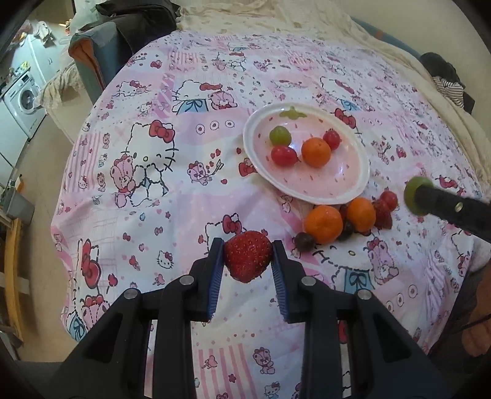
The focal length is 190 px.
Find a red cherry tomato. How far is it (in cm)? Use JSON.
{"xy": [283, 156], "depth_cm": 24.4}
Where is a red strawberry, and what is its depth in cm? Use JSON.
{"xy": [248, 256], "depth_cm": 10.1}
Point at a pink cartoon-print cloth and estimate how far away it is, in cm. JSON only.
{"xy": [159, 183], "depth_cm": 22.2}
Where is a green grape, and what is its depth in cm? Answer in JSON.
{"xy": [279, 136], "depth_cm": 25.8}
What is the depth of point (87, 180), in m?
0.199
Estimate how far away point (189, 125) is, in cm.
25.6
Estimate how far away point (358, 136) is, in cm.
29.3
